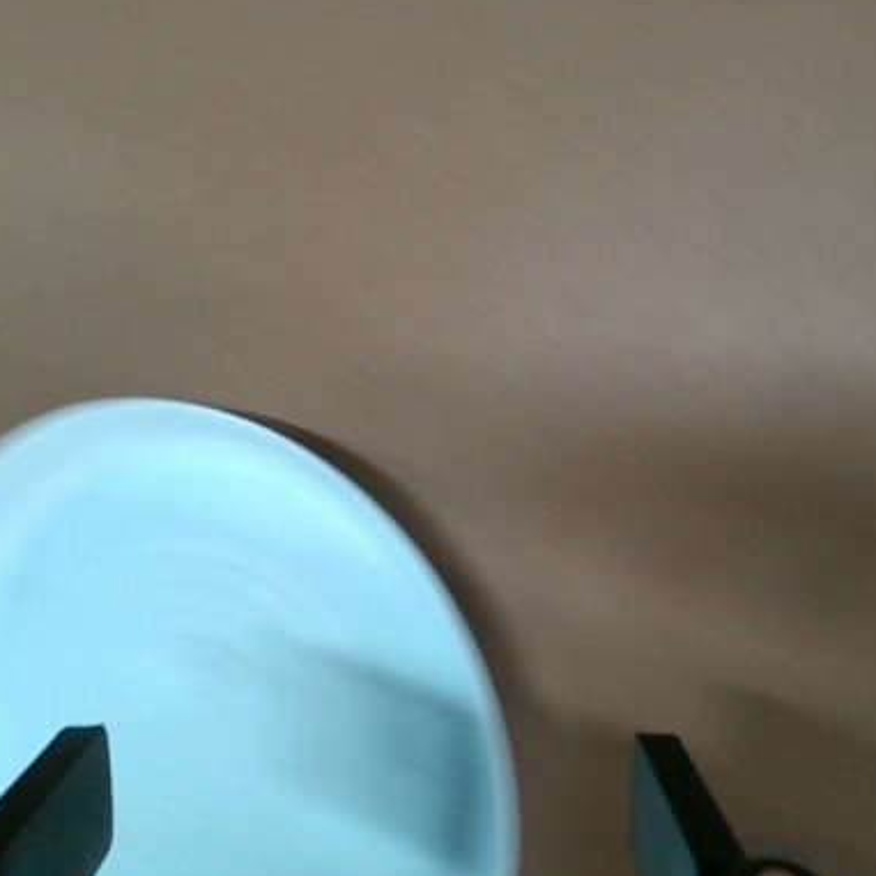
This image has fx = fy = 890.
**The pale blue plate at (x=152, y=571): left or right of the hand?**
Left.

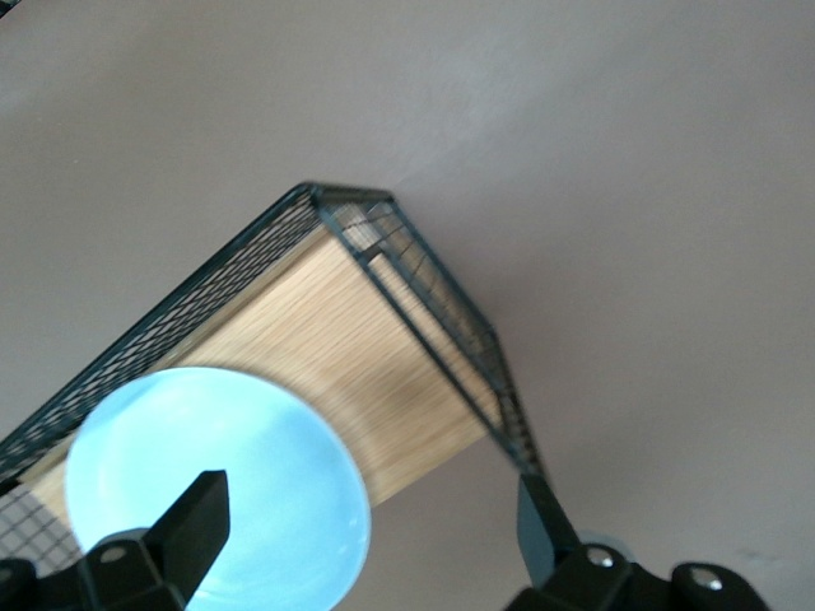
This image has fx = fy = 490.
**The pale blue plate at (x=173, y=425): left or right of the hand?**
Left.

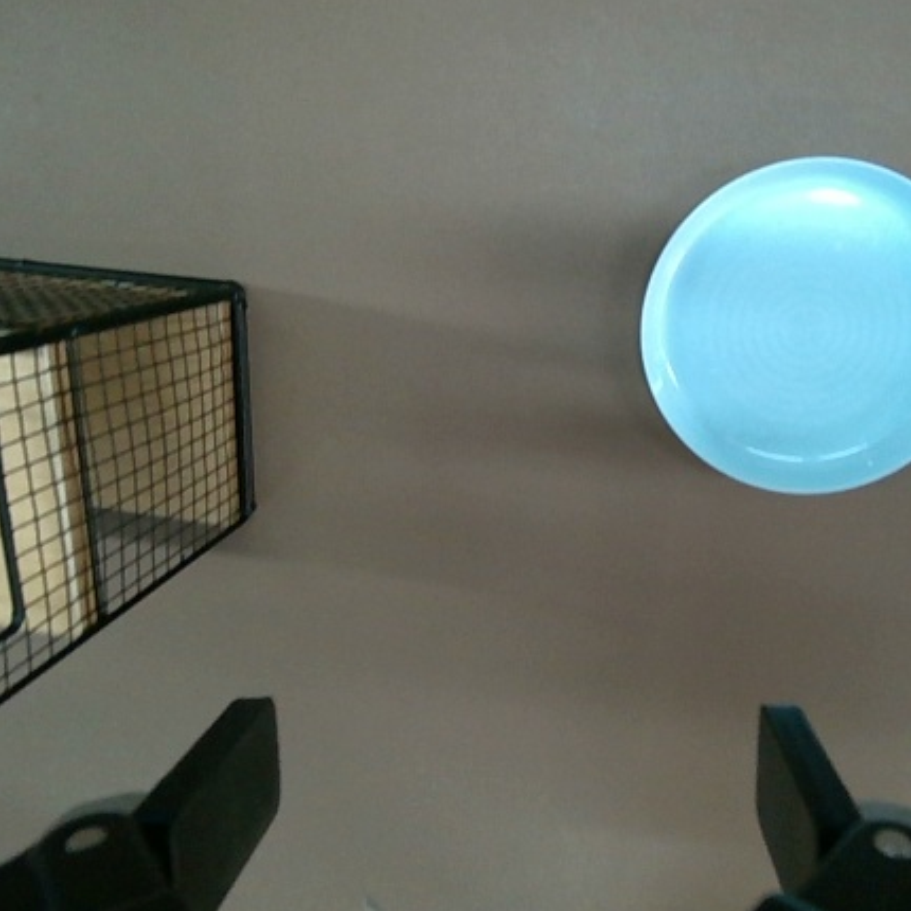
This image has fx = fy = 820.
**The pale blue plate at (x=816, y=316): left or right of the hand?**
Right.

